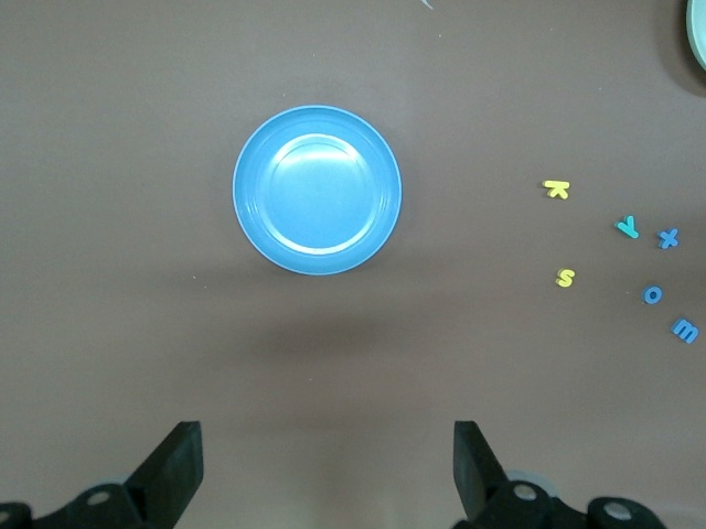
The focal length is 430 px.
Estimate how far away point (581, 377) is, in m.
0.614
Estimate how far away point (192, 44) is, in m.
0.478
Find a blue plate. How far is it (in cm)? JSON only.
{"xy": [317, 184], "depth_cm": 51.6}
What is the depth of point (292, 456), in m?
0.596
